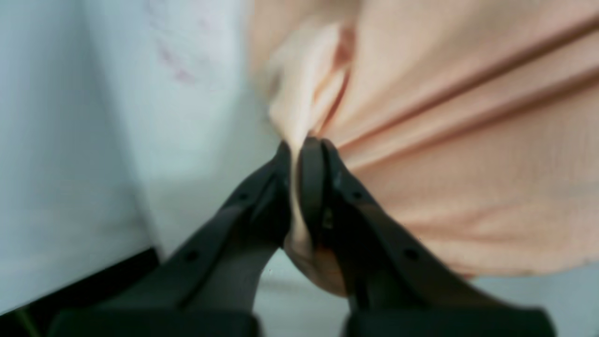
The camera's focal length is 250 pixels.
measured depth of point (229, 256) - 6.7cm
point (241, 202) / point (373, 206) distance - 4.3cm
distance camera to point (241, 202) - 8.3cm
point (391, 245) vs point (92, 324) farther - Point (391, 245)
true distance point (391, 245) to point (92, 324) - 6.2cm
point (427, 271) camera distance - 5.8cm
